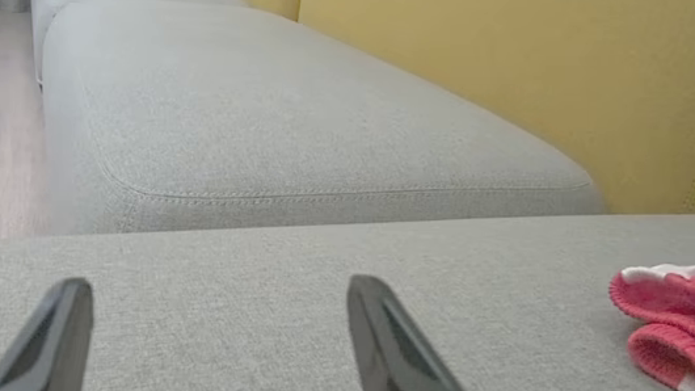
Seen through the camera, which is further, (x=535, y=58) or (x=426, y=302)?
(x=535, y=58)

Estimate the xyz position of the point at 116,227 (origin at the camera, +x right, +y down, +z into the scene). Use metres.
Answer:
(-0.197, 0.027, 0.526)

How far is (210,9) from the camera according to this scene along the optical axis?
4.323 feet

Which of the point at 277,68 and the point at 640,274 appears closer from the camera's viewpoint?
the point at 640,274

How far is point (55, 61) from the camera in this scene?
1.03 metres

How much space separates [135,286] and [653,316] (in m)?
0.24

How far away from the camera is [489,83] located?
0.99 metres

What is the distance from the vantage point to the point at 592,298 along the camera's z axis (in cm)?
36.5

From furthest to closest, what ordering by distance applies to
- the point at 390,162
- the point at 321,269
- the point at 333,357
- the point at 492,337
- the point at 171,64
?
the point at 171,64
the point at 390,162
the point at 321,269
the point at 492,337
the point at 333,357

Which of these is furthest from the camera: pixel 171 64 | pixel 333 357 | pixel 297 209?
pixel 171 64

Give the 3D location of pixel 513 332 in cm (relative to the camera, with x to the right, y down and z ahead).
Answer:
(7.7, 6.5, 31.7)

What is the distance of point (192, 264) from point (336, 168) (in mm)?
289

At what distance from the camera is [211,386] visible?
0.24 meters

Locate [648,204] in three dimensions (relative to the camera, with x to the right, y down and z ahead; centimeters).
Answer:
(32.3, 1.2, 77.0)

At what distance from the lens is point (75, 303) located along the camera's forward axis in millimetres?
86

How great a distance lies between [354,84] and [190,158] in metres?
0.33

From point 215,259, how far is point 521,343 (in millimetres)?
161

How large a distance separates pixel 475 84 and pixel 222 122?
1.612 ft

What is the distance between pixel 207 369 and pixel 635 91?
0.68m

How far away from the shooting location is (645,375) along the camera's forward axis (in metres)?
0.30

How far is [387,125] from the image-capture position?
0.71m

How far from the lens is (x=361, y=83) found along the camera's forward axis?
0.86 m

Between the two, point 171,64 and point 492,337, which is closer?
point 492,337
